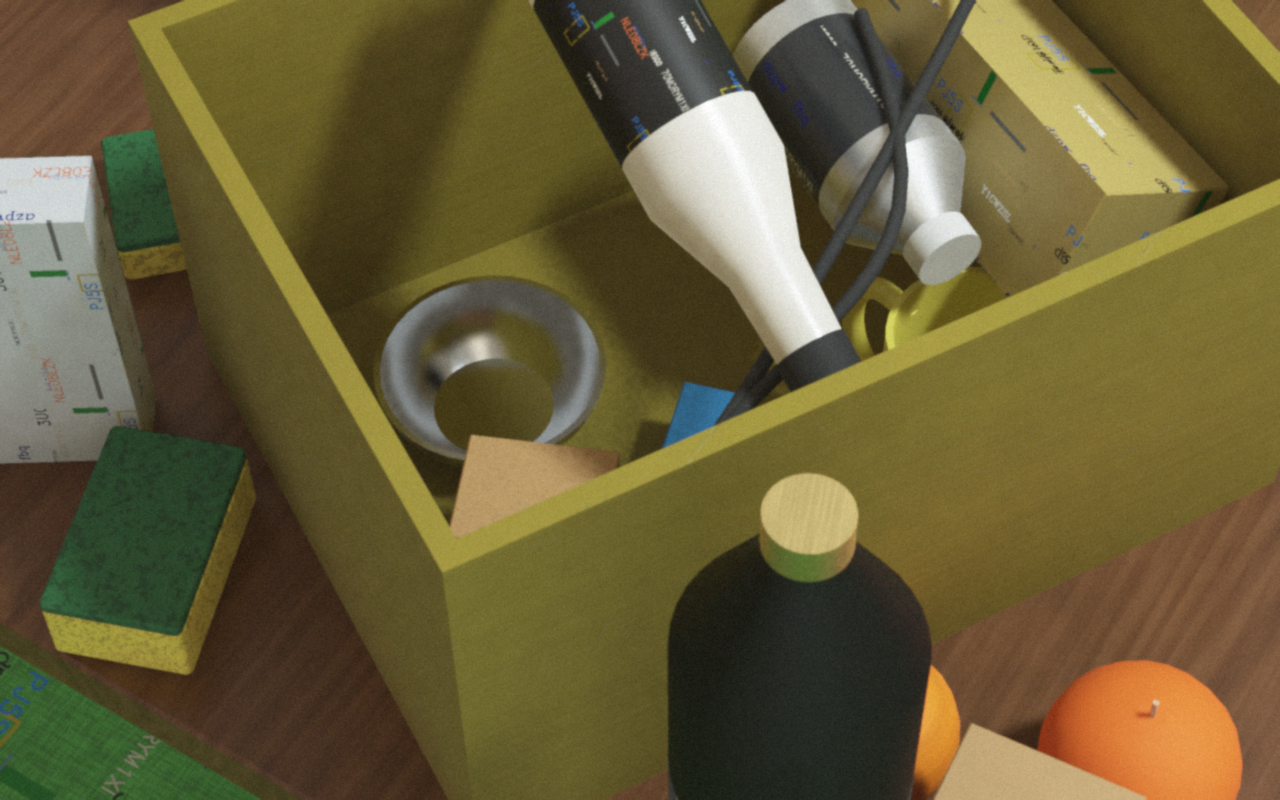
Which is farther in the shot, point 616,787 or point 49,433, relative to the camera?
point 49,433

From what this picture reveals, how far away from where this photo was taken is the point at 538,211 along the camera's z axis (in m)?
1.270

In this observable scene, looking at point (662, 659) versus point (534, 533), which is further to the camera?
point (662, 659)

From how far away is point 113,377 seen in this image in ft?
3.785

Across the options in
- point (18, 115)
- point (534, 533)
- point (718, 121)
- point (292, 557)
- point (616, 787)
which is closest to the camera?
point (534, 533)

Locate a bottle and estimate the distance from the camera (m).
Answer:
(702, 162), 1.005 m

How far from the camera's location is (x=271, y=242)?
3.265 feet

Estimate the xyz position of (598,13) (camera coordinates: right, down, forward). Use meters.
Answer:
(-0.016, -0.150, 1.018)

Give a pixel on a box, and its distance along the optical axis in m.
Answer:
[1046, 137], 1.080 m

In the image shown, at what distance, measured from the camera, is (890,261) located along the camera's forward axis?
1.266 m

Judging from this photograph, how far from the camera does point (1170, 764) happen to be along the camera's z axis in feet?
3.368

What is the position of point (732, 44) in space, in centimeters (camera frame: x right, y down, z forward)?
(4.4, -16.9, 124.7)

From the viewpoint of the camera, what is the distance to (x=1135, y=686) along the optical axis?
1045 millimetres

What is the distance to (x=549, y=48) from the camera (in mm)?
1186

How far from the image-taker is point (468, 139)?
3.955ft

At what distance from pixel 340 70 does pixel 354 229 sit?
0.342 feet

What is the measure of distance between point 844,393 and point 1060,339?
10.0cm

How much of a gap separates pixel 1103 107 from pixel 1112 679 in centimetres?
24.4

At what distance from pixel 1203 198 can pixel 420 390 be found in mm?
366
